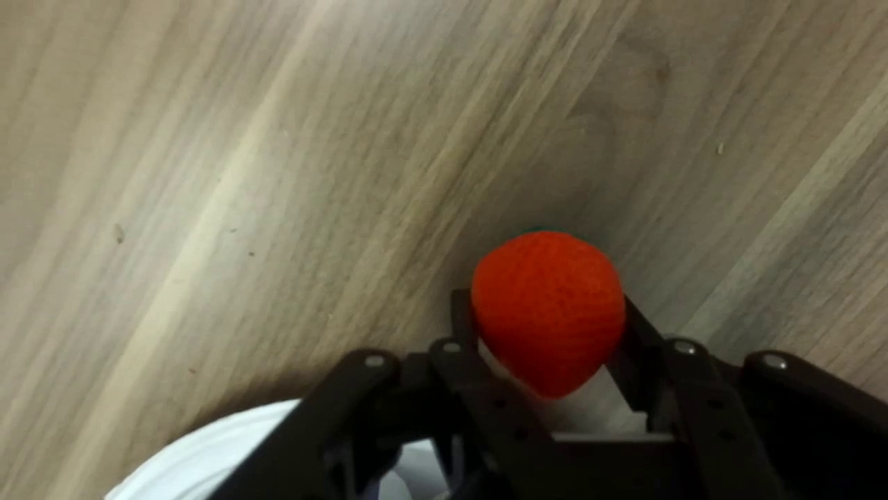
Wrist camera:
1. How much is the width of the rounded orange-red plushie seen at (547, 292)? Tell me briefly.
1.8 in
